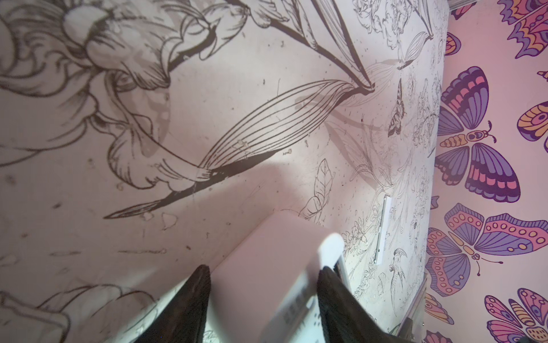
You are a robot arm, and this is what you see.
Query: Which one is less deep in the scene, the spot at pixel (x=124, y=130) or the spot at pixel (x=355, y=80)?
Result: The spot at pixel (x=124, y=130), by the look of it.
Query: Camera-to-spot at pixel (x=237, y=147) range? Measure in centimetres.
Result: That's 11.4 cm.
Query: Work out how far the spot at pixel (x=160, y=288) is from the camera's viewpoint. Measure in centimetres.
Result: It's 9.2 cm away.
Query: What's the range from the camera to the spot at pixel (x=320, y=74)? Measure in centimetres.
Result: Looks like 16.0 cm.
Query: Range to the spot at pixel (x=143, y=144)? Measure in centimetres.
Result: The camera is 8.3 cm from the spot at pixel (x=143, y=144).
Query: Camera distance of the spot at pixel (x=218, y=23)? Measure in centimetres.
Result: I'd say 10.0 cm.
